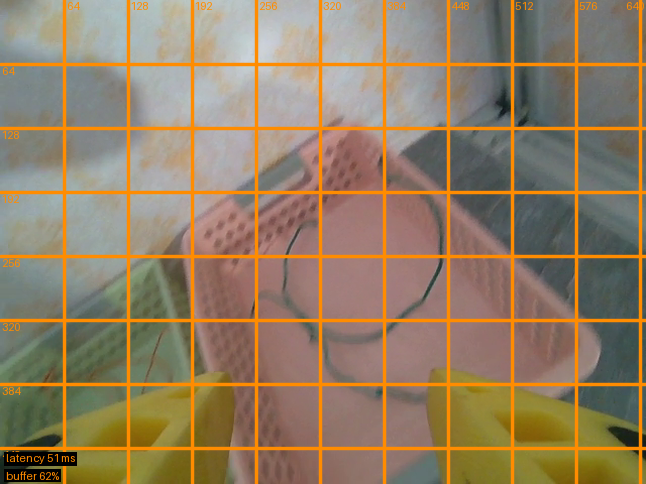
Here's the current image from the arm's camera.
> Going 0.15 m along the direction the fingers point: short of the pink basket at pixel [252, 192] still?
yes
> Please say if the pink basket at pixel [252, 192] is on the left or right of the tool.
left
